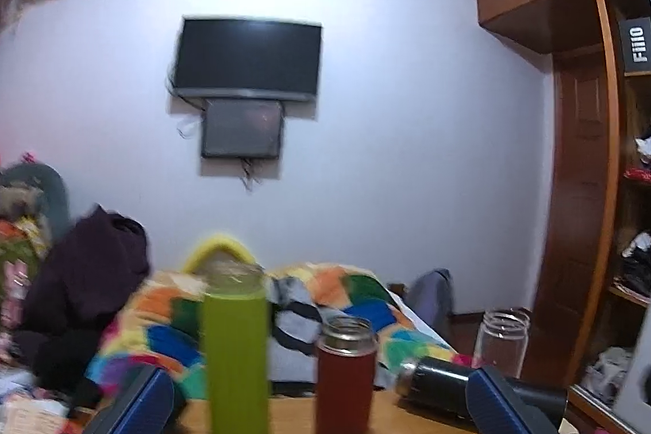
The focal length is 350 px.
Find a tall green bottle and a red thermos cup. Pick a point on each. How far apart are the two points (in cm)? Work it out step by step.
Tall green bottle: at (235, 310), depth ≈ 28.2 cm
Red thermos cup: at (347, 346), depth ≈ 31.9 cm
Gap across the image ≈ 10.2 cm
Depth gap = 31.9 − 28.2 = 3.7 cm
Distance = √(gap across the image² + depth gap²) = √(10.2² + 3.7²) = 10.9 cm
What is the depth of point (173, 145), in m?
1.596
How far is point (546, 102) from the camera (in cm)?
200.3
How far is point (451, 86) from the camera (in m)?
1.839
